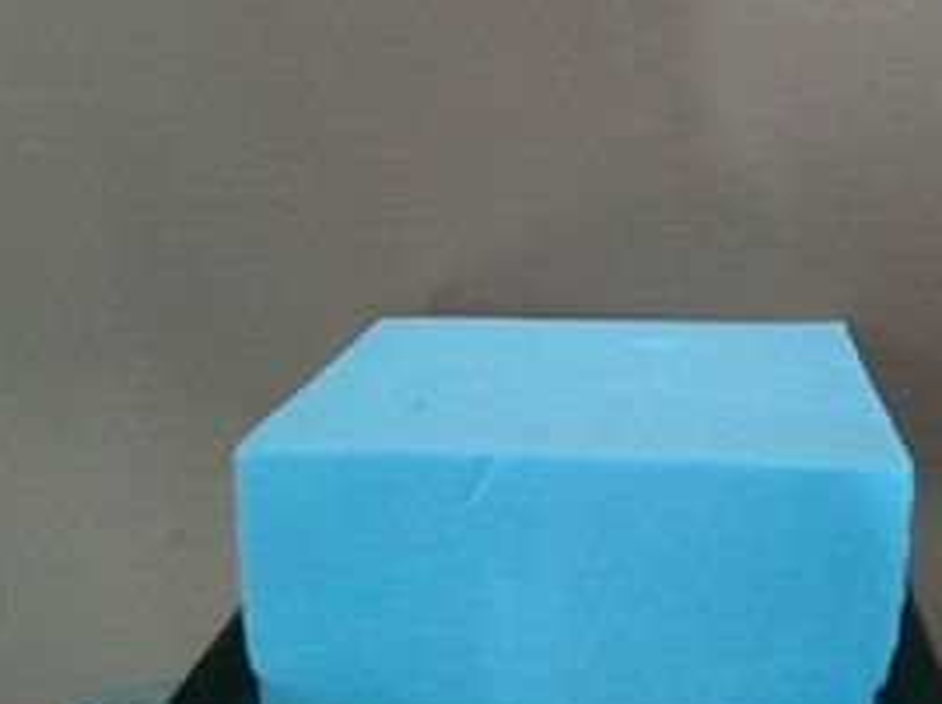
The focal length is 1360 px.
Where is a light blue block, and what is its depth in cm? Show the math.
Location: (572, 572)
Opposite edges: (251, 646), (888, 655)
Span in pixels = √((888 - 251)² + (655 - 646)²) = 637 px
True span ≈ 5.6 cm
Distance = focal length · true span / span in pixels = 1360 · 5.6 / 637 = 12.0 cm
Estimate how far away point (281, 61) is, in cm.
18.2
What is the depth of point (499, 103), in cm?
18.0
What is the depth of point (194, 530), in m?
0.189
